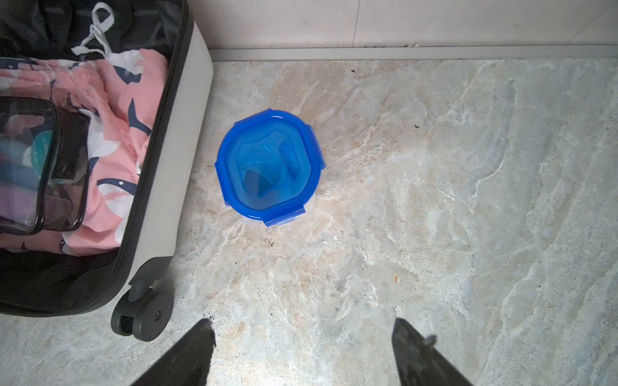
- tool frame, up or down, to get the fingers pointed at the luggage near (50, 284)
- Down.
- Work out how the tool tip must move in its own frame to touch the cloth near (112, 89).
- 24.4 cm left, 9.0 cm up, 26.8 cm forward.
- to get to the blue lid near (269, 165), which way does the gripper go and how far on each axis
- 2.3 cm left, 3.3 cm up, 12.3 cm forward.
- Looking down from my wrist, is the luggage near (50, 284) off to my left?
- Yes.
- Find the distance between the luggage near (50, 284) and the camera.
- 24.3 cm.
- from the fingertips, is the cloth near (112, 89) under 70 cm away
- Yes.
